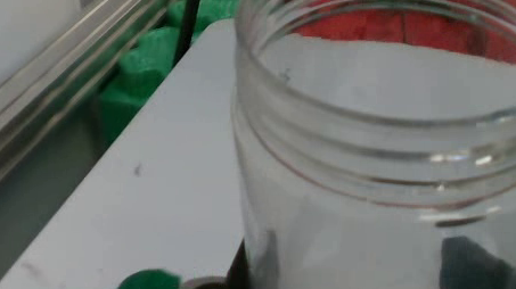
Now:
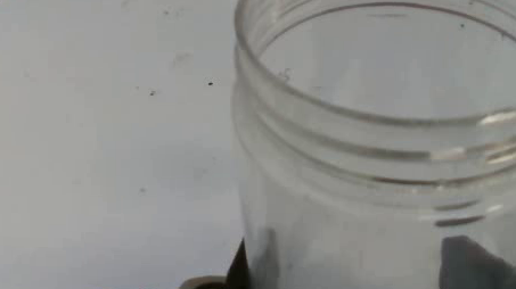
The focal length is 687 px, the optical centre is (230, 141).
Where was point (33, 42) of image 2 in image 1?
[191, 124]
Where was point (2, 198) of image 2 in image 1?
[179, 237]
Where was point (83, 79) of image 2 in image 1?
[230, 157]
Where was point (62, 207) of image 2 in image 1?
[221, 249]
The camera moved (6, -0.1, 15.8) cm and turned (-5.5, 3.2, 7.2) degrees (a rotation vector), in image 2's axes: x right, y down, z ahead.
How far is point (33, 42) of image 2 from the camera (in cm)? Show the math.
In image 1: (191, 124)
Lens distortion: small
Without the rotation = (191, 124) rotated by (5.5, -3.2, -7.2) degrees = (146, 65)
Parallax in x = 146 - 33 = 113 px
Pixels from centre = 146 - 230 = -84 px
Depth = (focal length * move right - pixels from centre * move ahead) / parallax = (687 * 6 - (-84) * 15.8) / 113 = (4122 - (-1327.2)) / 113 = 5449.2 / 113 = 48.2 cm
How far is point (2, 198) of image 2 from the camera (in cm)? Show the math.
In image 1: (179, 237)
Lens distortion: small
Without the rotation = (179, 237) rotated by (5.5, -3.2, -7.2) degrees = (149, 179)
Parallax in x = 149 - 2 = 147 px
Pixels from centre = 149 - 230 = -81 px
Depth = (focal length * move right - pixels from centre * move ahead) / parallax = (687 * 6 - (-81) * 15.8) / 147 = (4122 - (-1279.8)) / 147 = 5401.8 / 147 = 36.7 cm
